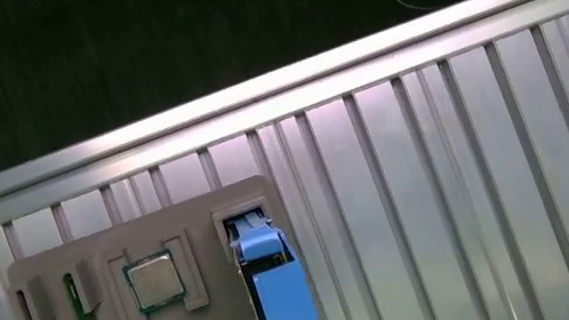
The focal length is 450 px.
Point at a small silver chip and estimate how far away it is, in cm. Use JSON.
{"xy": [154, 280], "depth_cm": 32.1}
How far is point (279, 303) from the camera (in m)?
0.186
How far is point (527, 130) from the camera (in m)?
0.350
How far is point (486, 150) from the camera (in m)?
0.349
